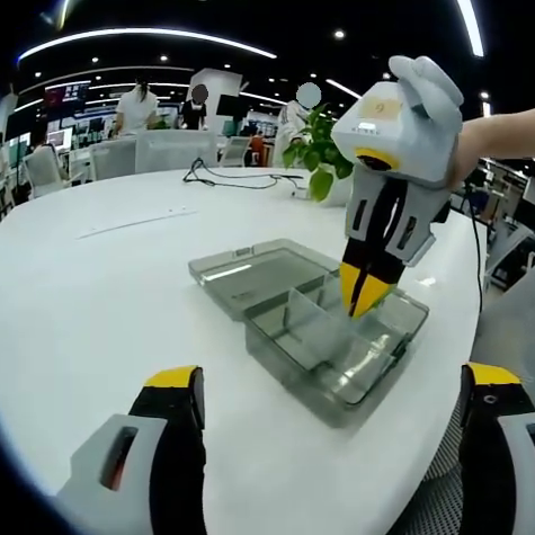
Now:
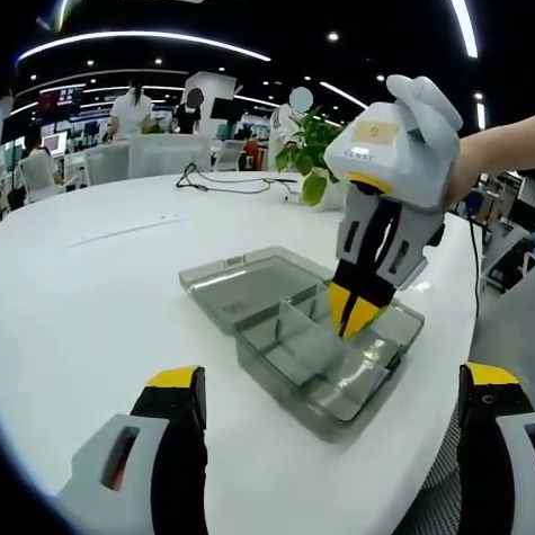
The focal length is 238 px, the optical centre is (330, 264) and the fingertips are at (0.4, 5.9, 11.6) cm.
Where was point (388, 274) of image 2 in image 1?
[396, 250]
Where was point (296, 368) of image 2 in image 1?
[304, 354]
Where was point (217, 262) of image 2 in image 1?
[226, 253]
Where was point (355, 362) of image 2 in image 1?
[361, 350]
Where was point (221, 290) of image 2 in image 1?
[230, 280]
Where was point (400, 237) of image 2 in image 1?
[407, 213]
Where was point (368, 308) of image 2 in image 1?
[378, 285]
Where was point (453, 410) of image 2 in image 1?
[454, 406]
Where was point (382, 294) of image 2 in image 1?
[391, 270]
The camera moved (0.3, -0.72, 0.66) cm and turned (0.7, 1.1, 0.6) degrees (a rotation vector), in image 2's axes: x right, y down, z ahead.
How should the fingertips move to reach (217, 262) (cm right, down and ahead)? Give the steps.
Match in image 1: (226, 253)
Lens distortion: small
Corrected for the turn = (226, 253) rotated by (-0.7, -1.1, -0.6) degrees = (220, 257)
Disparity in y = 257 - 262 = -5 px, too small to triangulate
Depth by eye ≈ 27.3 cm
Right of the camera ≈ -14.0 cm
Down from the camera ≈ -0.2 cm
From the fingertips = (right, down, depth) - fingertips = (-14.0, -0.2, 27.3) - (0.4, 5.9, 11.6) = (-14.4, -6.1, 15.7) cm
Between the fingers? no
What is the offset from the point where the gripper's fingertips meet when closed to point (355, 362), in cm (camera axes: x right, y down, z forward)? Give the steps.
Match in image 1: (361, 350)
Lens distortion: too large to triangulate
Depth by eye ≈ 17.1 cm
Right of the camera ≈ 1.9 cm
Down from the camera ≈ 7.5 cm
From the fingertips = (right, down, depth) - fingertips = (1.9, 7.5, 17.1) - (0.4, 5.9, 11.6) = (1.5, 1.6, 5.5) cm
Between the fingers? no
